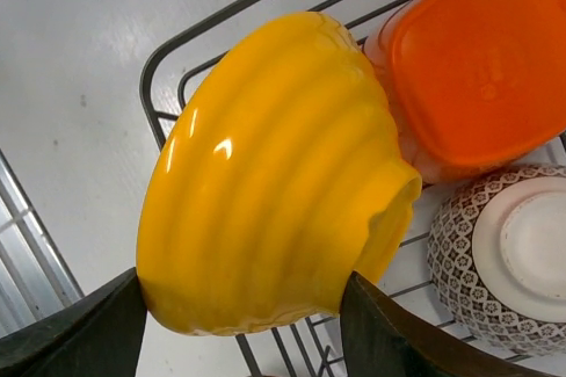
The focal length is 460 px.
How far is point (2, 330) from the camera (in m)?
0.39
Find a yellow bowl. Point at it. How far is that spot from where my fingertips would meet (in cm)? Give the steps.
Where the fingertips would meet: at (242, 279), depth ≈ 14.9 cm
Yellow bowl: at (284, 190), depth ≈ 12.5 cm
Forward = object depth − fingertip depth = 12.5 − 14.9 = -2.4 cm
Right of the fingertips ≈ 1.3 cm
Down from the fingertips ≈ -2.7 cm
Distance = √(forward² + right² + down²) = √((-2.4)² + 1.3² + (-2.7)²) = 3.8 cm
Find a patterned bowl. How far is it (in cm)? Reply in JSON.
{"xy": [523, 245], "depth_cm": 22.5}
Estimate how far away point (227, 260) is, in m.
0.13
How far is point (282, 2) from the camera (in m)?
0.31
